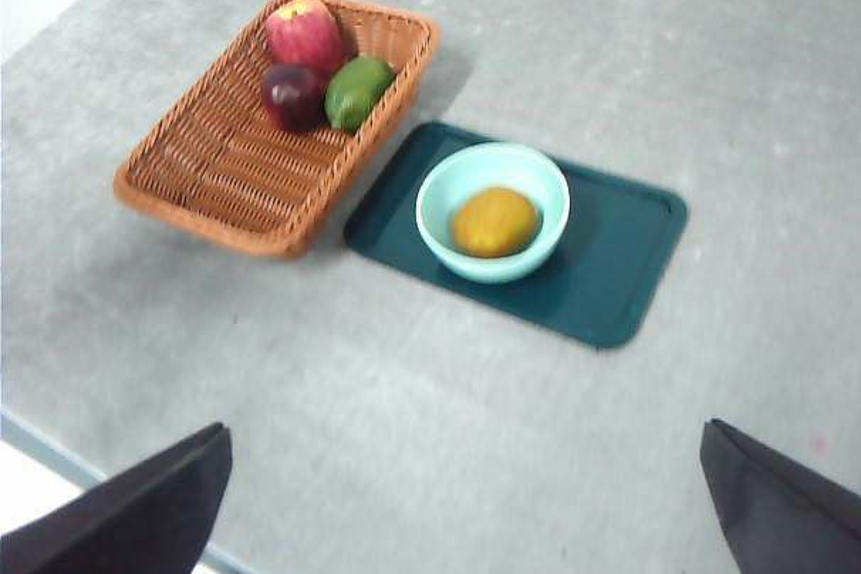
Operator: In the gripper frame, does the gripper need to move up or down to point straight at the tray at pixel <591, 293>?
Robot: Down.
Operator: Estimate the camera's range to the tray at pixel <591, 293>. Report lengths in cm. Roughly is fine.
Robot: 51 cm.
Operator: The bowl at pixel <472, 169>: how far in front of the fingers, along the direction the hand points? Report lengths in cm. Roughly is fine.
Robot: 43 cm.
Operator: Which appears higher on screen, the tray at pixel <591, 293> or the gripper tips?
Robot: The tray at pixel <591, 293>.
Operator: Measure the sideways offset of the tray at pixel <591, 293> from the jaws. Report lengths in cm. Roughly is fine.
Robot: 10 cm right.
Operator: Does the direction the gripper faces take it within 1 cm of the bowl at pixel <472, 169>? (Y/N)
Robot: N.
